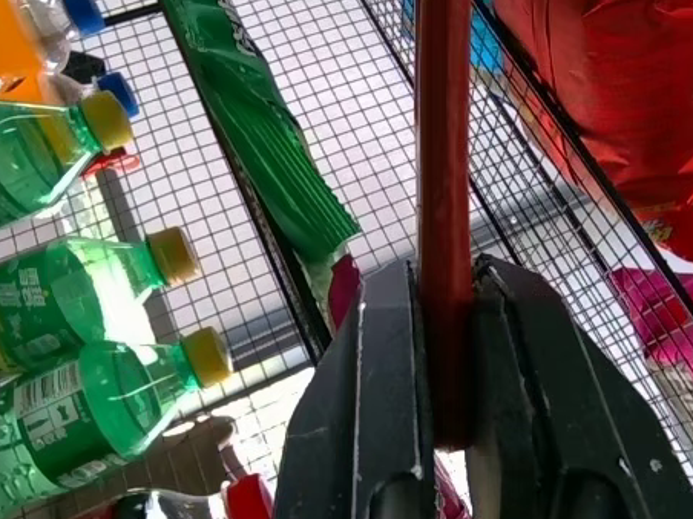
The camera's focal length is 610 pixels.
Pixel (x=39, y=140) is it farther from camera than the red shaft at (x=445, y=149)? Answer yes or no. yes
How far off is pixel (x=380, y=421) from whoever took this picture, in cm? 6.3 centimetres
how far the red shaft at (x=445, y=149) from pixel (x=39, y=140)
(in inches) 11.0 inches
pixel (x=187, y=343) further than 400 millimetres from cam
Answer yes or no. no
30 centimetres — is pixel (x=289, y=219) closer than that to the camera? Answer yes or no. yes
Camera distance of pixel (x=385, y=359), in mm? 70 millimetres
